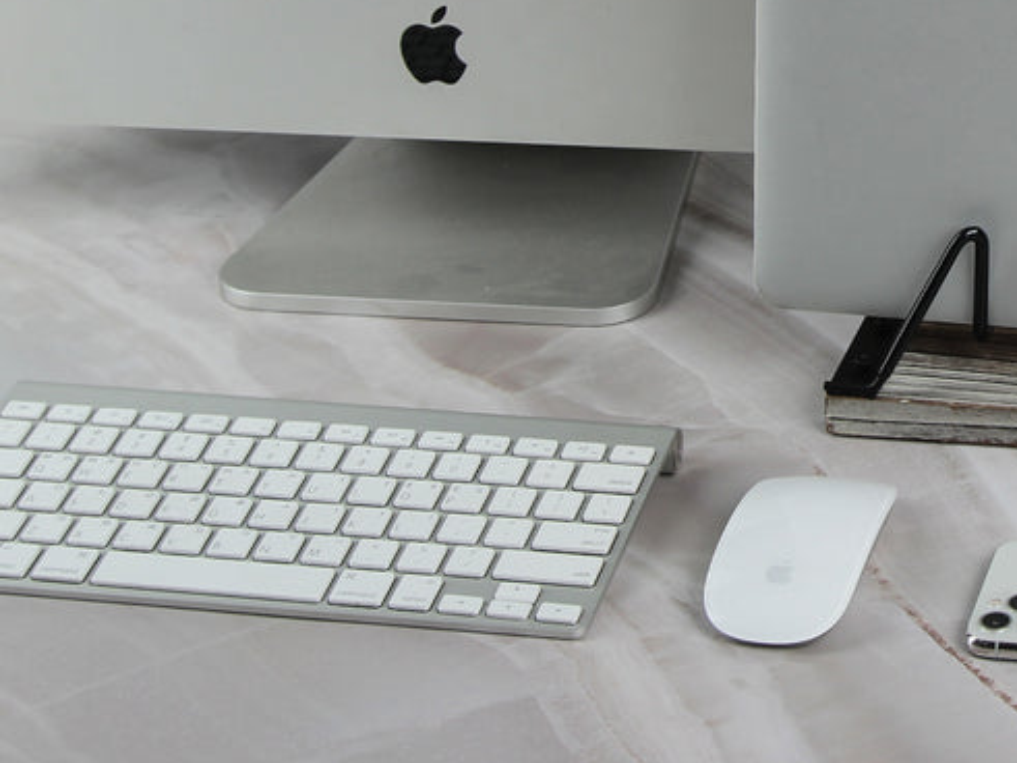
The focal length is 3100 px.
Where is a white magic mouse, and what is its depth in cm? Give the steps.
Location: (792, 556)
Endpoints: (719, 631), (868, 482)
Size in the image = √((868 - 719)² + (631 - 482)²) = 211 px
Real size ≈ 7.7 cm
Distance from the camera = focal length × real size / size in the image = 3100 × 7.7 / 211 = 113.1 cm
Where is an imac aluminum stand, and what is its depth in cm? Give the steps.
Location: (469, 235)
Endpoints: (224, 264), (676, 218)
Size in the image = √((676 - 224)² + (264 - 218)²) = 454 px
Real size ≈ 21.0 cm
Distance from the camera = focal length × real size / size in the image = 3100 × 21.0 / 454 = 143.4 cm
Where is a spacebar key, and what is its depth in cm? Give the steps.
Location: (212, 577)
Endpoints: (92, 571), (328, 585)
Size in the image = √((328 - 92)² + (585 - 571)²) = 236 px
Real size ≈ 8.7 cm
Distance from the camera = focal length × real size / size in the image = 3100 × 8.7 / 236 = 114.3 cm
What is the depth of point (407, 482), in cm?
118.3
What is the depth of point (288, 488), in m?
1.183
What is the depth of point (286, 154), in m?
1.575
